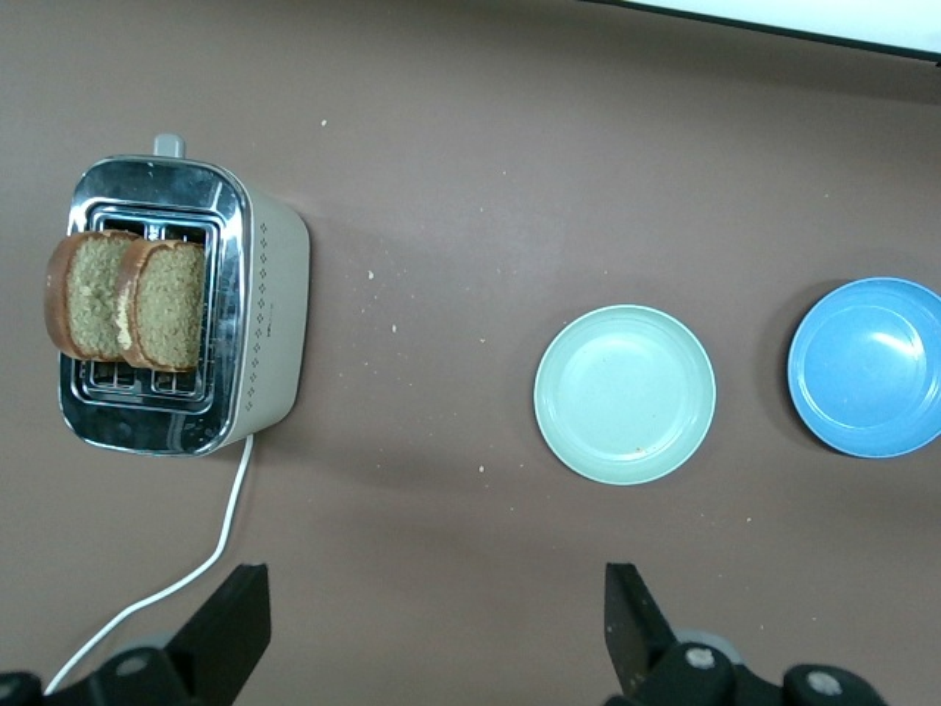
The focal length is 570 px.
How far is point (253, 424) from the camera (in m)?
0.538
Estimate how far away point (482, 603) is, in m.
0.662
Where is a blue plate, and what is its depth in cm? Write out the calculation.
Location: (863, 364)
Endpoints: (864, 280), (864, 456)
Size in the image = 456 - 280 = 176 px
True size ~ 19.4 cm
Distance = focal length * true size / size in the image = 570 * 19.4 / 176 = 62.8 cm
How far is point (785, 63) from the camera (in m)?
0.624
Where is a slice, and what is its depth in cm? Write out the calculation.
Location: (83, 265)
Endpoints: (77, 358), (96, 232)
Size in the image = sqrt((96 - 77)**2 + (358 - 232)**2) = 127 px
True size ~ 10.0 cm
Distance = focal length * true size / size in the image = 570 * 10.0 / 127 = 44.9 cm
